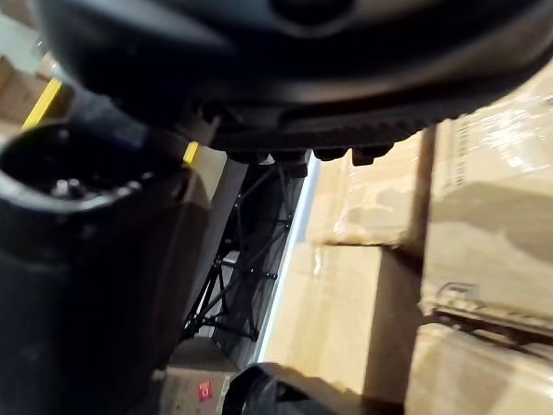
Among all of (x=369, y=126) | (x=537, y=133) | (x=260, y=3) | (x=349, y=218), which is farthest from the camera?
(x=349, y=218)

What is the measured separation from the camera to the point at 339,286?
230 mm

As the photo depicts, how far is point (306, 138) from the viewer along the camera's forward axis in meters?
0.071

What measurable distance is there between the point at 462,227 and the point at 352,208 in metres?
0.098

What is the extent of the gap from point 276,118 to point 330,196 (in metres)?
0.239

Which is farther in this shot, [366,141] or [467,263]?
[467,263]

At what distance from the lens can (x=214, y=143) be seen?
0.230ft

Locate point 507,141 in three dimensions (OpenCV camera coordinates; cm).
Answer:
(14.5, -4.1, 17.0)

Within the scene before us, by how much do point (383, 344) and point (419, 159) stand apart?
143mm

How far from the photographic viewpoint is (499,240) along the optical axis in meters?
0.154

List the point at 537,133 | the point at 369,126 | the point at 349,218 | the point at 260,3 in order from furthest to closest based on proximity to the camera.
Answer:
the point at 349,218 → the point at 537,133 → the point at 369,126 → the point at 260,3

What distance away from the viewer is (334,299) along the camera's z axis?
9.05 inches

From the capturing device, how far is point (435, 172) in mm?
203

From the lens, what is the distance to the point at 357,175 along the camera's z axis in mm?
277

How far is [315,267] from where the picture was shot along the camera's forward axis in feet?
0.869

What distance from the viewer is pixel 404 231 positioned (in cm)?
20.8

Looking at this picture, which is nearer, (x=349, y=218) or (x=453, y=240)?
(x=453, y=240)

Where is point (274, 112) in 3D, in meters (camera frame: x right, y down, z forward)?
(0.000, -0.019, 0.058)

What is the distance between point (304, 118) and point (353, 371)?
0.613 ft

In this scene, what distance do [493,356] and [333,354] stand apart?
0.109m

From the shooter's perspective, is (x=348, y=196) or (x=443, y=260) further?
(x=348, y=196)

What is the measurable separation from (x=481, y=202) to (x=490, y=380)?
0.326 feet

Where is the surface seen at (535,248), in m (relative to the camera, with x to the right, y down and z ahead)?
(0.133, 0.021, 0.137)
